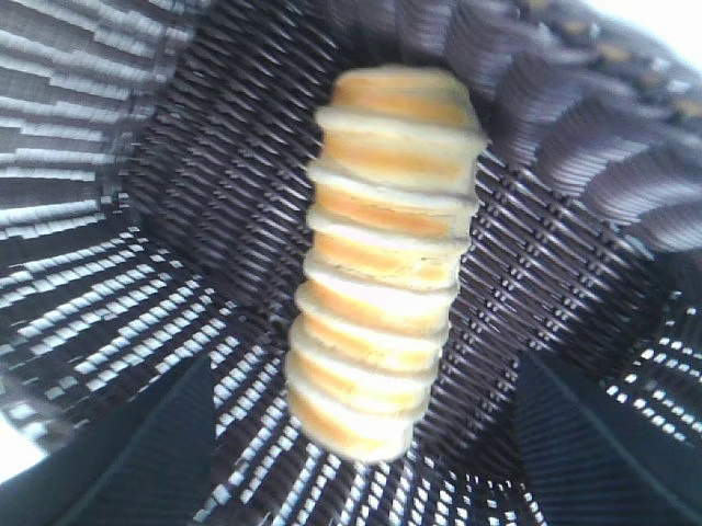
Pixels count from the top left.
distance from point <388, 478> to point <411, 457>, in m? Answer in JSON.
=> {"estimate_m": 0.016}
what is distance of point <388, 478> to the camera
I need it in m. Answer in JSON.
=> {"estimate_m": 0.250}
I need the actual distance from point <381, 506> to point <467, 372>, not the on-screen one. I need it in m. Answer in JSON.
=> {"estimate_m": 0.069}
What's the distance to point <454, 476> from the camera position, in m? Answer in JSON.
=> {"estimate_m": 0.260}
What's the distance to point <467, 372> from the camera position, in m? Answer in JSON.
=> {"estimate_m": 0.256}
Tell me the distance between the camera and point <411, 457>. I need it in m. Answer in JSON.
=> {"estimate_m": 0.260}
What is the distance between the camera and point <381, 506>, in m? Answer in JSON.
=> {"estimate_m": 0.238}
distance point <454, 476> and point <78, 244>
I need it in m. Answer in JSON.
=> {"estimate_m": 0.198}
